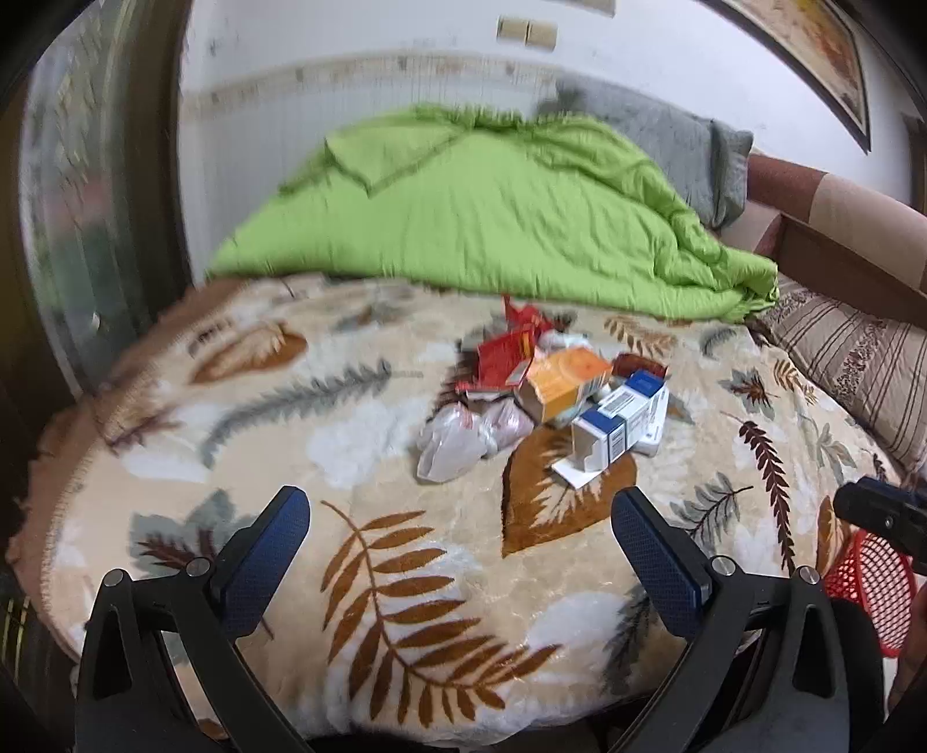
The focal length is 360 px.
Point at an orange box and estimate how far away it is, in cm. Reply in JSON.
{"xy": [558, 383], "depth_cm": 33.0}
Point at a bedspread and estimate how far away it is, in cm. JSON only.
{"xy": [481, 607], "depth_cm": 18.9}
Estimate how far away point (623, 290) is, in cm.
62.1
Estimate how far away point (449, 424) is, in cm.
25.5
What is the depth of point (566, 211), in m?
0.67
